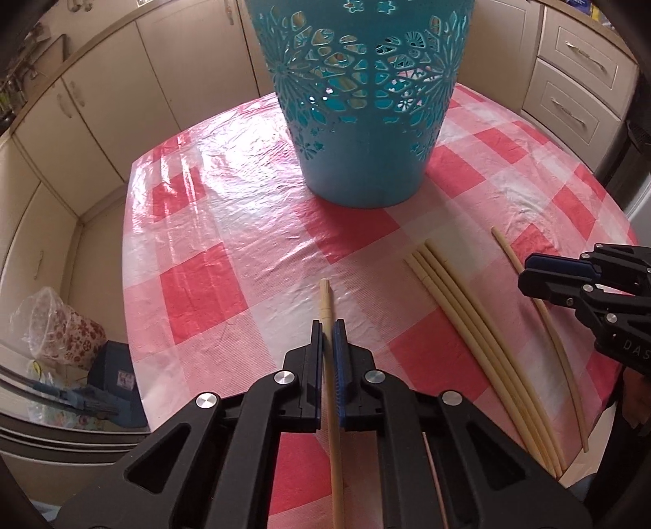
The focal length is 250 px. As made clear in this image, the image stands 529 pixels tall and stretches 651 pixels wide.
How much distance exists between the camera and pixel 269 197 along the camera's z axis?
0.18 meters

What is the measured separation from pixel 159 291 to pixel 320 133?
14.6 centimetres

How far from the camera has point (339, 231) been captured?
0.537 ft

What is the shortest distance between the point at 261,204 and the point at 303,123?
0.08m

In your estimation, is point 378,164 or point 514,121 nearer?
point 378,164

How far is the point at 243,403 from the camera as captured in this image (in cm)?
6.6

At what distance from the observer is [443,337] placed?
12.3 centimetres

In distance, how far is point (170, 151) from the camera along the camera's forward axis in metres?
0.24

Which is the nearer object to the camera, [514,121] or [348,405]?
[348,405]

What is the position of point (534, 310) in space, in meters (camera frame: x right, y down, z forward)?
(0.139, 0.030, 0.121)

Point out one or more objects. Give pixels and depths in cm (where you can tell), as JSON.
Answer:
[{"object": "red-and-white checked plastic cloth", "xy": [228, 228], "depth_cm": 17.2}, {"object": "bagged floral container", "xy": [53, 325]}, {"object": "pale wooden chopstick", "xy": [325, 297], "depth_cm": 13.9}]

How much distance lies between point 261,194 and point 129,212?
140mm

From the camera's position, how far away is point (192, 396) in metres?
0.11

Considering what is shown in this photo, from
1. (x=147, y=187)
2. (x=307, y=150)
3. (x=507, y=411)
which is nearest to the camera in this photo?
(x=507, y=411)

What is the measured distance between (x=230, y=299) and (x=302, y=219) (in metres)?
0.07

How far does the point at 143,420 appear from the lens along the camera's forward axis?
43.4cm

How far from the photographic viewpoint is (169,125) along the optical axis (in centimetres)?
78.5

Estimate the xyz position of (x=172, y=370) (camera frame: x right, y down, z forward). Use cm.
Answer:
(-9.1, 6.3, 12.1)
